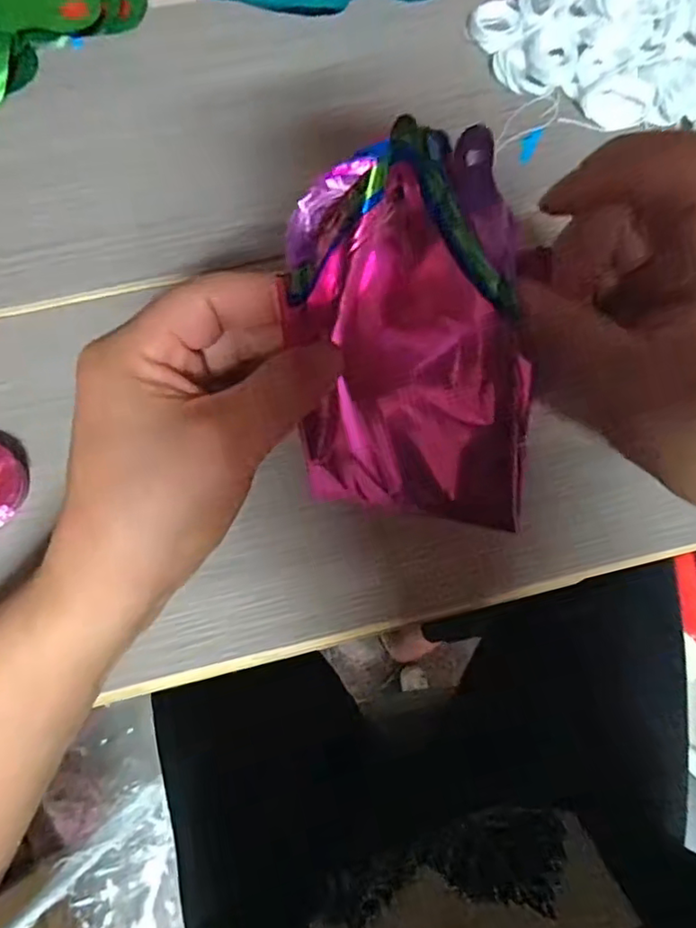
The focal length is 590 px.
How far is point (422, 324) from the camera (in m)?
0.194
